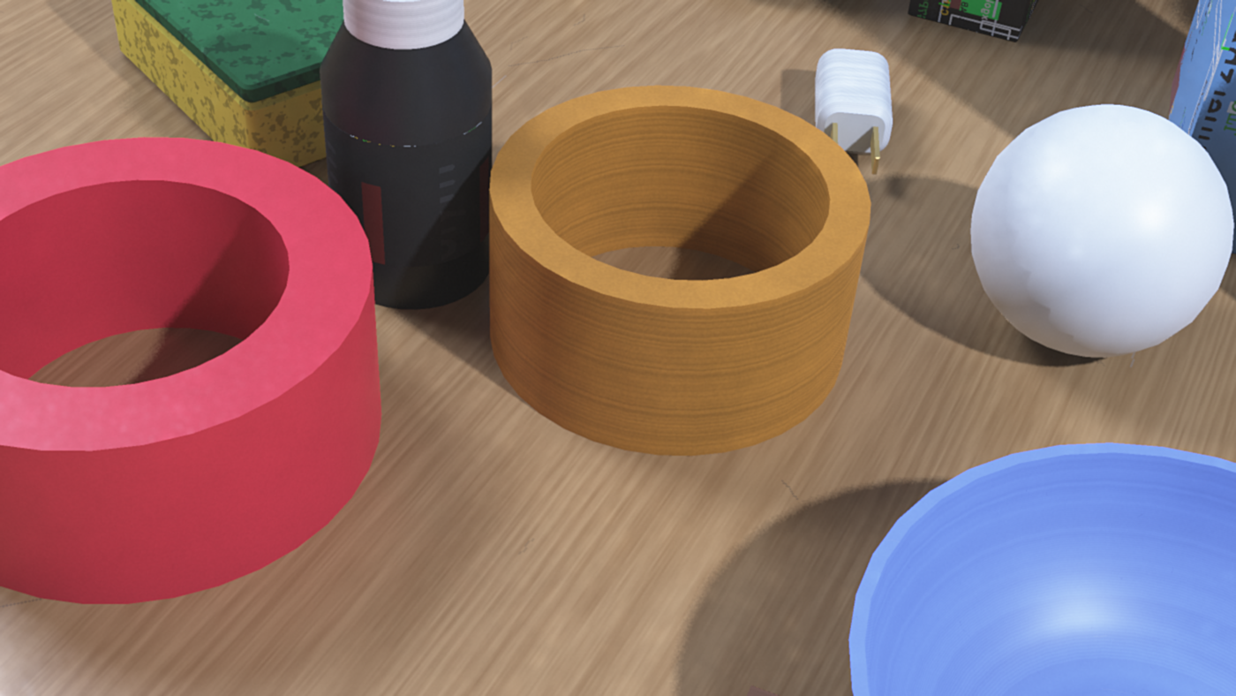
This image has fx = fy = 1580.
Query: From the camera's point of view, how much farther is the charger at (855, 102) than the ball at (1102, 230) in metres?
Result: 0.103
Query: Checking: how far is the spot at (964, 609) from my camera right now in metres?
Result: 0.341
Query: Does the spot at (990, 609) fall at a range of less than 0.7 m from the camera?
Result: yes
